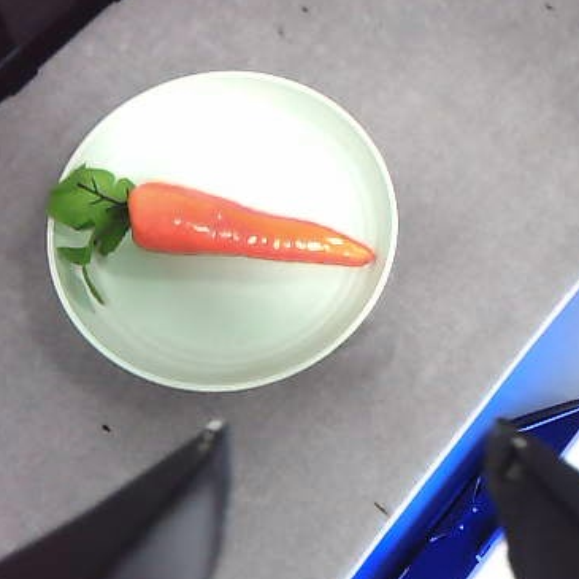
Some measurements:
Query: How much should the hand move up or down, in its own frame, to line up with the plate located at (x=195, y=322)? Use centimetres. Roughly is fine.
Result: 9 centimetres down.
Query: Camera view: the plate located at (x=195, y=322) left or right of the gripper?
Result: Left.
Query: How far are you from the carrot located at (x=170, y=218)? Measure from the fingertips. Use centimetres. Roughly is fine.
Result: About 30 centimetres.
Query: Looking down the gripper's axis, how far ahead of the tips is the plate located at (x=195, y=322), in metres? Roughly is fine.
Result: About 0.27 metres.
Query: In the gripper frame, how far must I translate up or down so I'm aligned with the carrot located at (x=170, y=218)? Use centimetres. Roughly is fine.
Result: 3 centimetres down.
